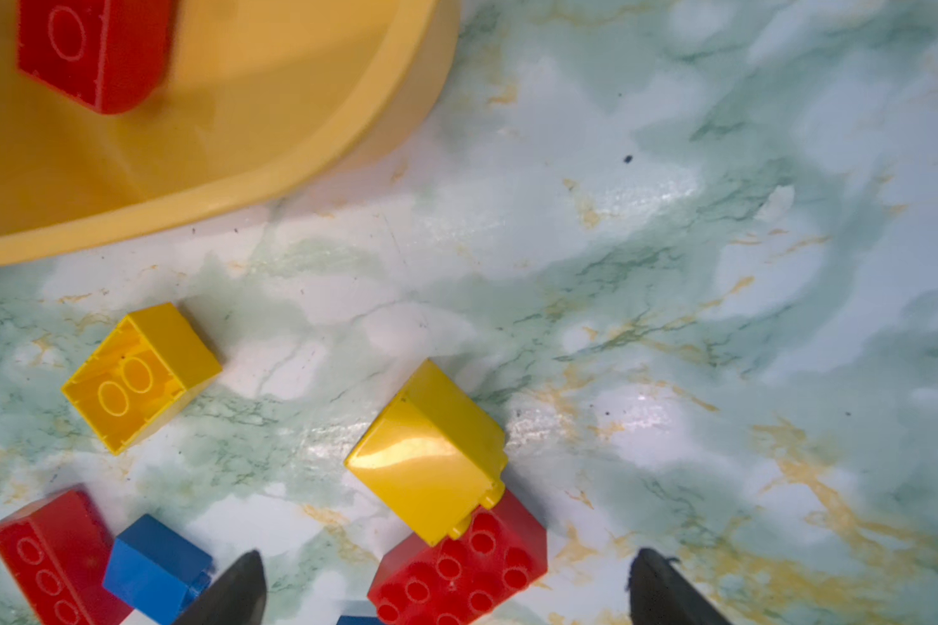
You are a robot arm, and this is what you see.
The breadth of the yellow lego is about 43 mm.
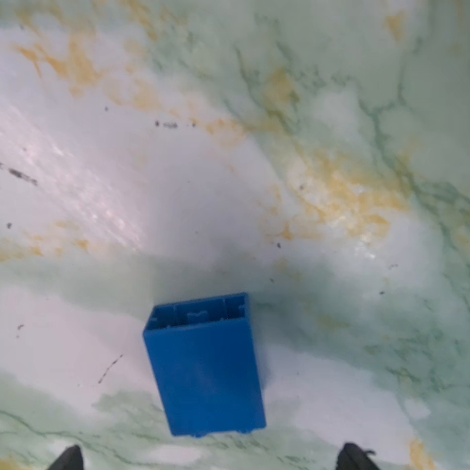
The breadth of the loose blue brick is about 31 mm.
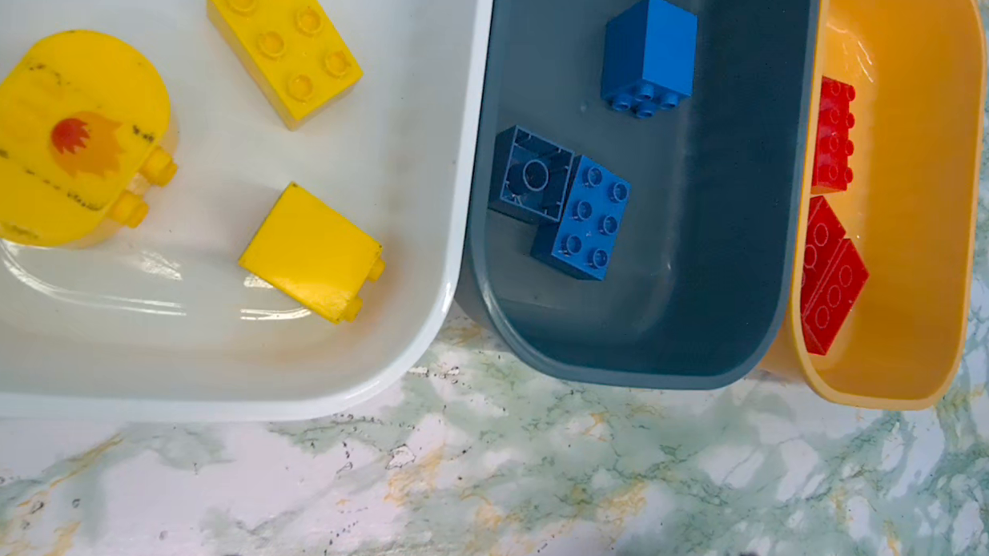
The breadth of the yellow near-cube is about 39 mm.
